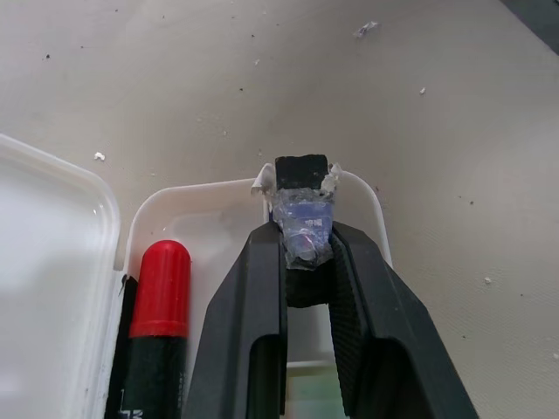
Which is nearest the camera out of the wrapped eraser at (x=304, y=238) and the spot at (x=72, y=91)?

wrapped eraser at (x=304, y=238)

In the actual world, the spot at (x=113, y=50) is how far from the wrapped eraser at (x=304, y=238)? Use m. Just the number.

0.180

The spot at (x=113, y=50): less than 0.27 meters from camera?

Yes

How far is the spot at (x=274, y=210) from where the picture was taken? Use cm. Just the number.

9.7

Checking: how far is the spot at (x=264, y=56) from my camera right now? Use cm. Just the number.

17.7

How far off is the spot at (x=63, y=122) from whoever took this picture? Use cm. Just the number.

17.3

